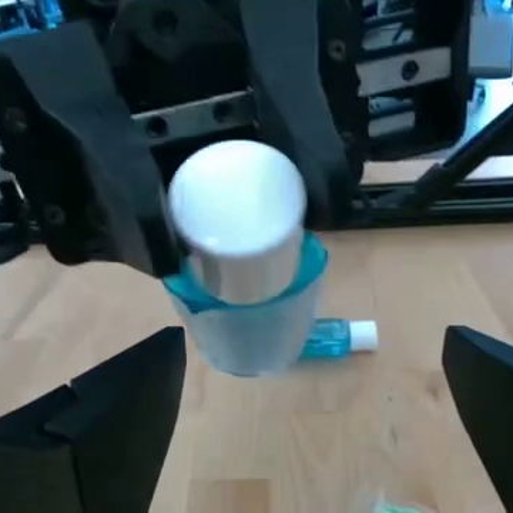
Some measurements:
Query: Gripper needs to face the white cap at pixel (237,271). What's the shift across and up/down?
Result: Left by 1.5 cm / up by 2.8 cm.
